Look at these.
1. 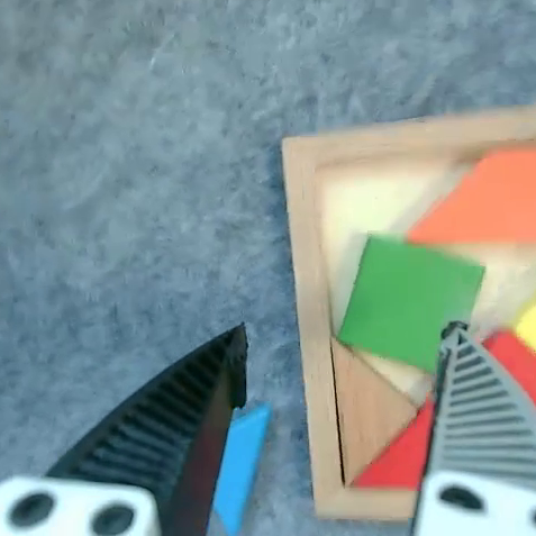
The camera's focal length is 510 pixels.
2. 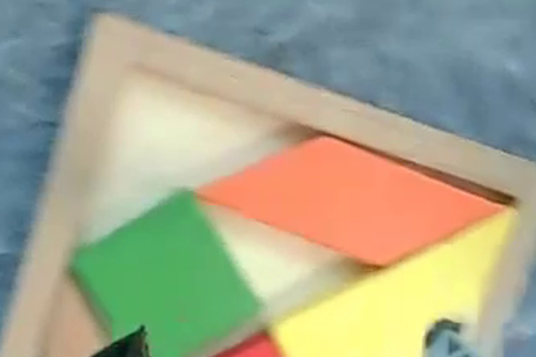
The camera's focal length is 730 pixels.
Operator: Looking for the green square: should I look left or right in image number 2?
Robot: Left.
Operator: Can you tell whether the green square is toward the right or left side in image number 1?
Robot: Right.
